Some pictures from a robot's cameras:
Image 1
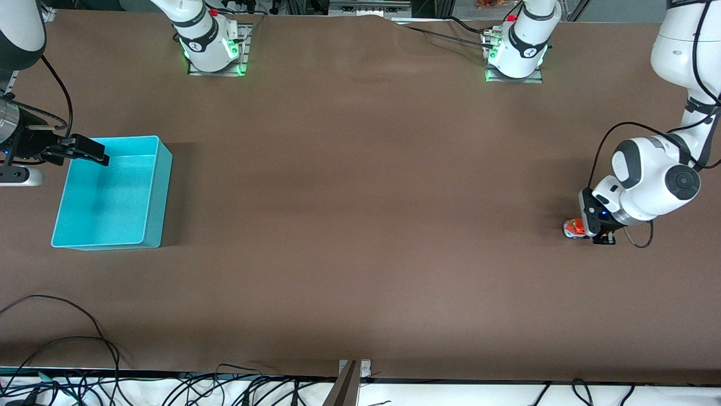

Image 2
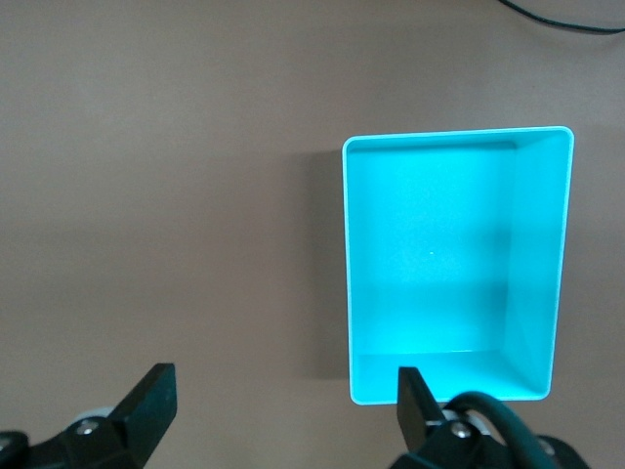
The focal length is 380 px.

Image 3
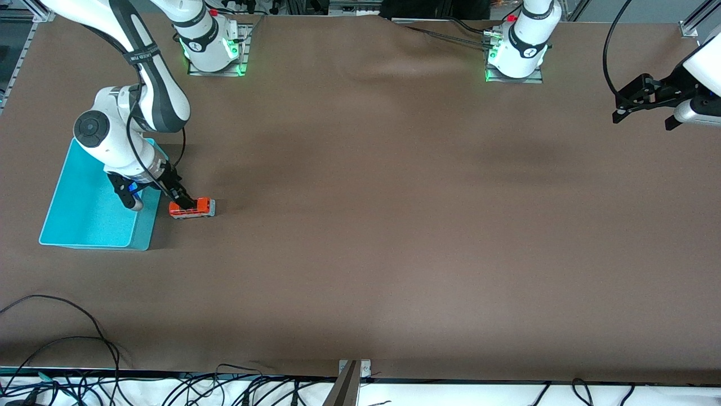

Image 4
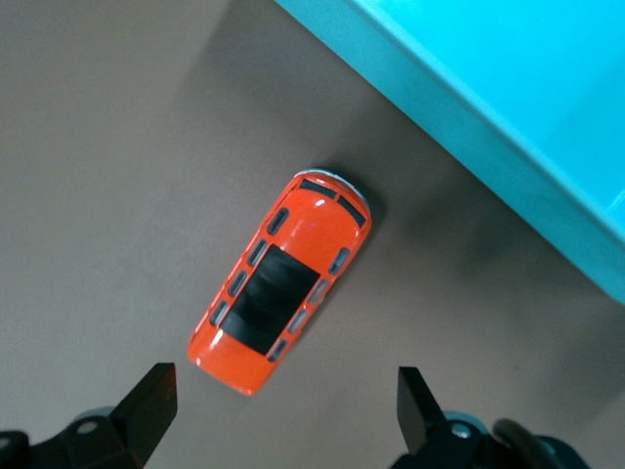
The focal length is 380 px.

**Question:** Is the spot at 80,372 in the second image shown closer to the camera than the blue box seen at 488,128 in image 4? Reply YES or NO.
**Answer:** NO.

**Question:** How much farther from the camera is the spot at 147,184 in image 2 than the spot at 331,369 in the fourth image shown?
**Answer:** 272 millimeters.

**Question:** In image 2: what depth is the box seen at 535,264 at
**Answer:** 466 millimeters.

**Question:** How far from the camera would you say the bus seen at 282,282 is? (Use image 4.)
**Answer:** 181 millimeters.

